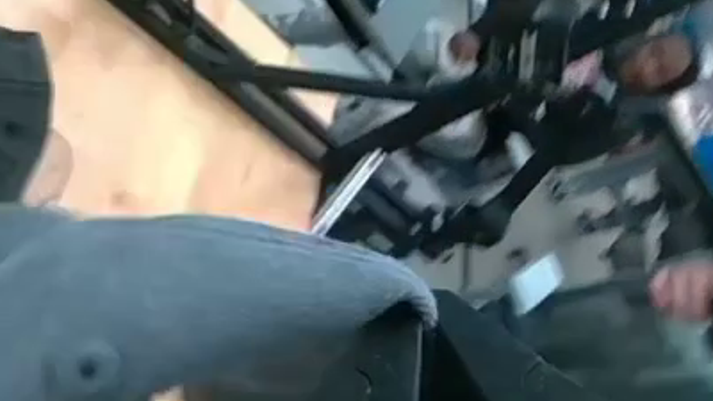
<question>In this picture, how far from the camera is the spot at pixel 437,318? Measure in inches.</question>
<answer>4 inches.</answer>
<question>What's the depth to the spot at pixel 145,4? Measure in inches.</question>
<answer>27 inches.</answer>
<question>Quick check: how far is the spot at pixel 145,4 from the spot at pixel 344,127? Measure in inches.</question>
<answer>13 inches.</answer>
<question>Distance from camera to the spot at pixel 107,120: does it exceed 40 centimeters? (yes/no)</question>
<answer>Yes.</answer>
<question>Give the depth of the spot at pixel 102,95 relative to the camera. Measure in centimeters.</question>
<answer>62 centimeters.</answer>
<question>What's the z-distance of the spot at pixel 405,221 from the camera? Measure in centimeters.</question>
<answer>100 centimeters.</answer>
